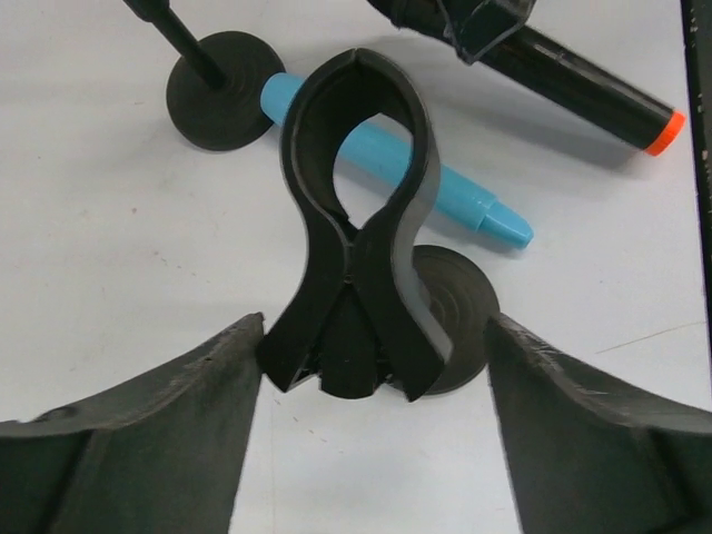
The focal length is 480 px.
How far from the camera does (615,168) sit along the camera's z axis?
34.7 centimetres

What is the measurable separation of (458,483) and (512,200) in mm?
210

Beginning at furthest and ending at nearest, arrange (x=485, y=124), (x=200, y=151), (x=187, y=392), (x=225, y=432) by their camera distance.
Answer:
(x=200, y=151) → (x=485, y=124) → (x=225, y=432) → (x=187, y=392)

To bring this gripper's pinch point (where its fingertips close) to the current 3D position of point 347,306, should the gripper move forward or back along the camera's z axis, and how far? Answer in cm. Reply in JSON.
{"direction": "back", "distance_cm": 1.8}

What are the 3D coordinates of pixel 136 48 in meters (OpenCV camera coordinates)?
(-0.211, -0.211, 0.469)

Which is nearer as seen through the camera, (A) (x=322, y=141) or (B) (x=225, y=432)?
(B) (x=225, y=432)

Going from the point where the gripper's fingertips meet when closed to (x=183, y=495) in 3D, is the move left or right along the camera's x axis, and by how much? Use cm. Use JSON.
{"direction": "left", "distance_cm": 3.8}

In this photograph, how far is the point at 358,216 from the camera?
38.5 centimetres

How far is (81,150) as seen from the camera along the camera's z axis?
0.459 metres

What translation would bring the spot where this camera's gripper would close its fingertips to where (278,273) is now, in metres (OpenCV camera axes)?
(-0.068, -0.014, 0.241)

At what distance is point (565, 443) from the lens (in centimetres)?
8.6

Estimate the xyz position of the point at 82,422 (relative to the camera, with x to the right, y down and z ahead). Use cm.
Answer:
(-3.9, 2.2, 7.0)

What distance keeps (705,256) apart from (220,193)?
378 mm

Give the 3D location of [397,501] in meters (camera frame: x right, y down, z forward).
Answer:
(0.030, 0.166, 0.337)

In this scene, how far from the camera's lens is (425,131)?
0.418 ft

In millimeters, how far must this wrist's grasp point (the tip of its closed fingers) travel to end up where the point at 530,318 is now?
227

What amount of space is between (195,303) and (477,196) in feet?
0.796

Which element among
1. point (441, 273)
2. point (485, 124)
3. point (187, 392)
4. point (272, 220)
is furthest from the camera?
point (272, 220)

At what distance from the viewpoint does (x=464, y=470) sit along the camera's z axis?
33.1 cm

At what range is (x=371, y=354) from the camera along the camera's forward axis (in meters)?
0.130

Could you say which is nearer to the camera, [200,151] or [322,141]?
[322,141]

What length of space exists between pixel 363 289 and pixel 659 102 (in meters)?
0.295

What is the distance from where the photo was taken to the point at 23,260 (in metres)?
0.450

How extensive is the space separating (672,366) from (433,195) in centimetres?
27.6

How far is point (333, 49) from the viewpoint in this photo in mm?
420

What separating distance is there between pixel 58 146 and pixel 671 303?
54.2 centimetres
